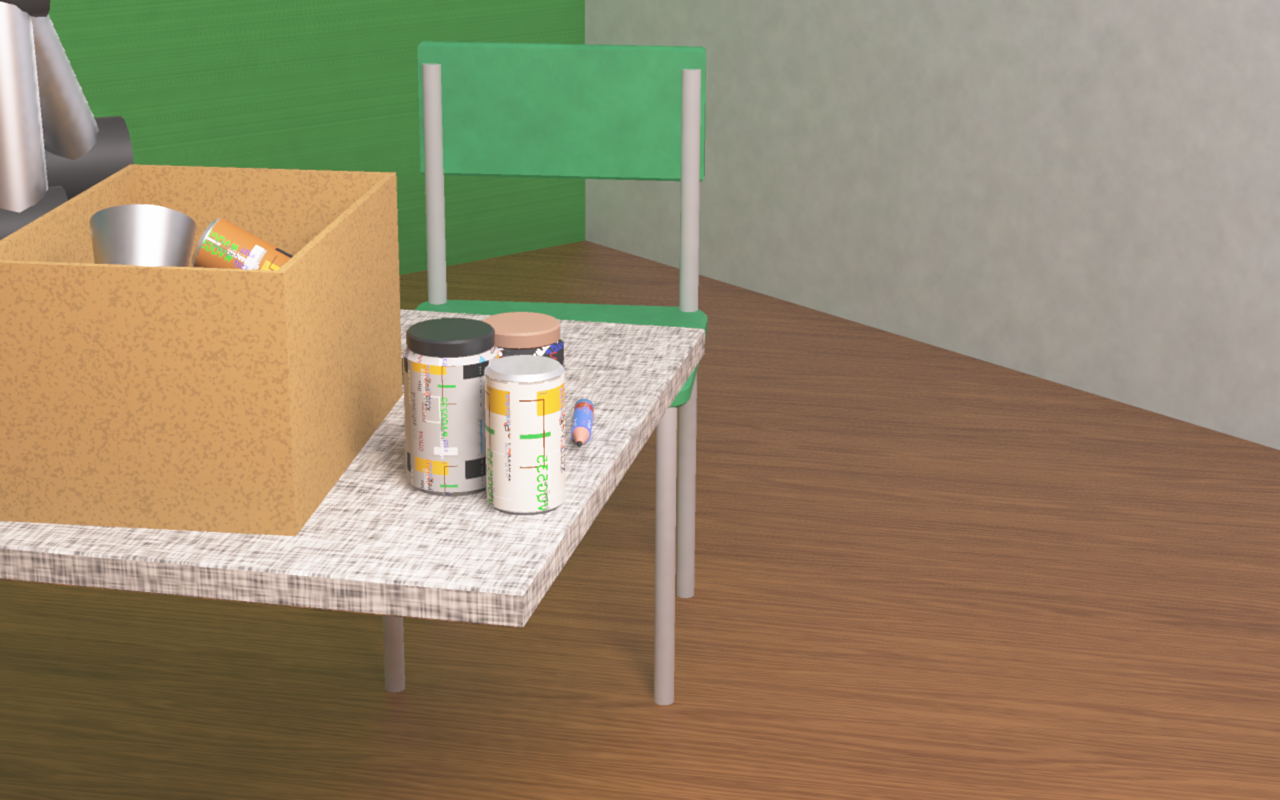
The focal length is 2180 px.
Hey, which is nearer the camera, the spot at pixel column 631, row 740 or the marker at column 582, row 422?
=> marker at column 582, row 422
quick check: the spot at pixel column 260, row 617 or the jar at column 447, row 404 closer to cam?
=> jar at column 447, row 404
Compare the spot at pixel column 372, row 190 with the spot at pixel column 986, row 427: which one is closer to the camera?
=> spot at pixel column 372, row 190
